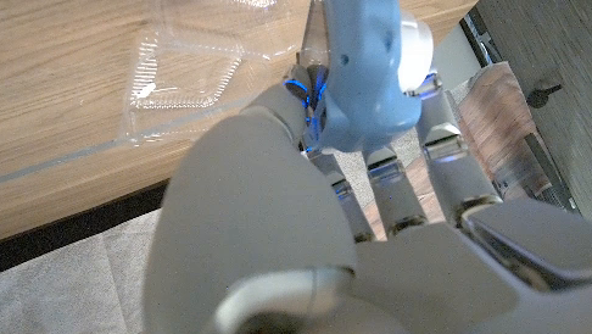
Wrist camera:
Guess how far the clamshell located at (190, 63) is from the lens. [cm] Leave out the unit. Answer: 28.4
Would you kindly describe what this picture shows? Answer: A grey robotic hand is holding a blue and white object beside a wooden surface with clear plastic packaging on it.
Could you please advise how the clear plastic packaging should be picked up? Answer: Please grip it gently by an edge, as thin plastic can bend or crush easily.
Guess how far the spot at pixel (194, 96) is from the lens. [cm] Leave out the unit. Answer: 33.4
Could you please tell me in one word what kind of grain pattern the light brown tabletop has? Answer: Wood
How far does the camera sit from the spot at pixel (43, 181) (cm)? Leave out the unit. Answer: 38.7
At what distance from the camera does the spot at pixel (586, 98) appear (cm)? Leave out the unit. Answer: 122.7
